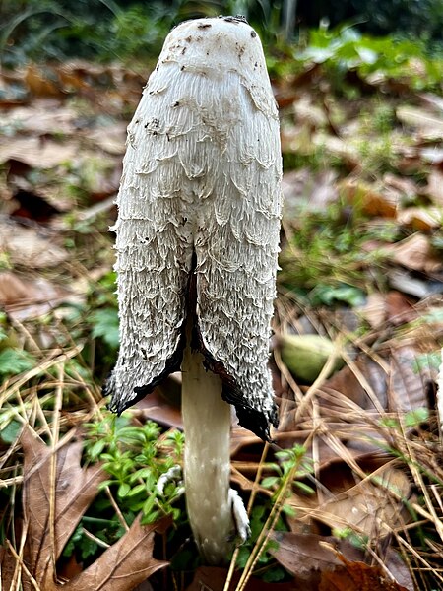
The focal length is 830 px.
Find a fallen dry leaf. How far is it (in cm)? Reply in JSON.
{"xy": [66, 501], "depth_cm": 29.1}
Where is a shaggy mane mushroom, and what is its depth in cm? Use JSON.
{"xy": [201, 253], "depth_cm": 24.5}
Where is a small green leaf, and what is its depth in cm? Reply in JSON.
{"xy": [106, 326], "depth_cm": 35.6}
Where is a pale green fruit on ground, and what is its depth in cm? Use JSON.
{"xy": [307, 356], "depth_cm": 37.8}
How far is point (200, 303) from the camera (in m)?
0.249
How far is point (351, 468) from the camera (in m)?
0.324
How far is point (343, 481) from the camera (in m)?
0.323
